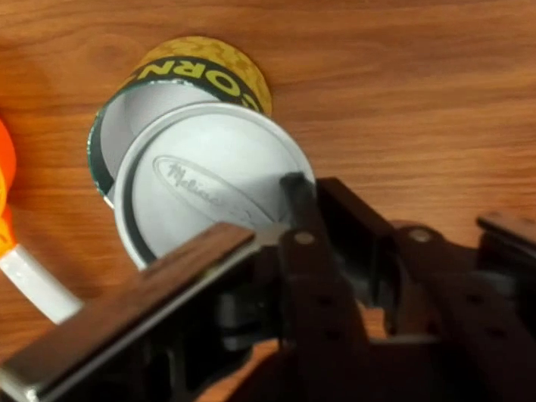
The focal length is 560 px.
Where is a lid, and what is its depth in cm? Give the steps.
Position in the image: (209, 160)
Endpoints: (113, 202), (297, 145)
Span in the image = √((297 - 113)² + (202 - 145)²) = 193 px
Actual span ≈ 6.1 cm
Distance from the camera = focal length · actual span / span in the image = 560 · 6.1 / 193 = 17.7 cm
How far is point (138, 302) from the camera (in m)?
0.104
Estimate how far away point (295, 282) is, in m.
0.104
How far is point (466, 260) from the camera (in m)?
0.117
